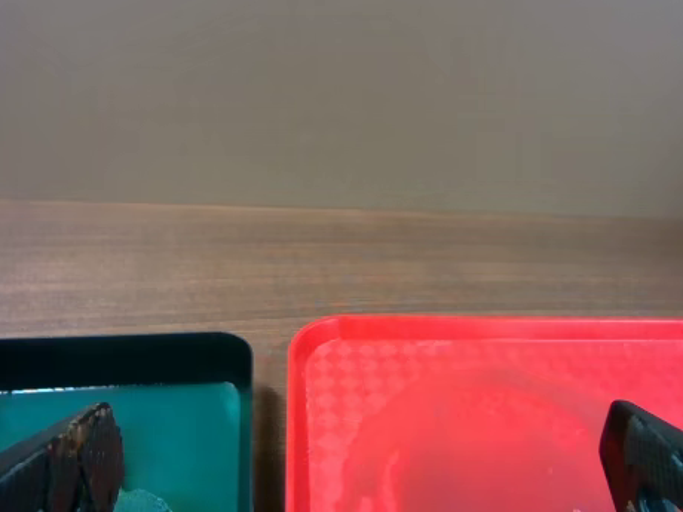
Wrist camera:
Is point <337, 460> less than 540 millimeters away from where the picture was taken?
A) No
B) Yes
B
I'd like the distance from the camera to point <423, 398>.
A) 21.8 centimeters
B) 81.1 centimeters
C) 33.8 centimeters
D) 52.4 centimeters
C
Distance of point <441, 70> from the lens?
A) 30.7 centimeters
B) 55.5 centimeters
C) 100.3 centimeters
B
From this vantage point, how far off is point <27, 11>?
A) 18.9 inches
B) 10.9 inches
A
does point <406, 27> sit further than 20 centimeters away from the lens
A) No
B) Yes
B
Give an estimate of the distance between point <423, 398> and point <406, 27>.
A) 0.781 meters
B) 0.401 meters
B
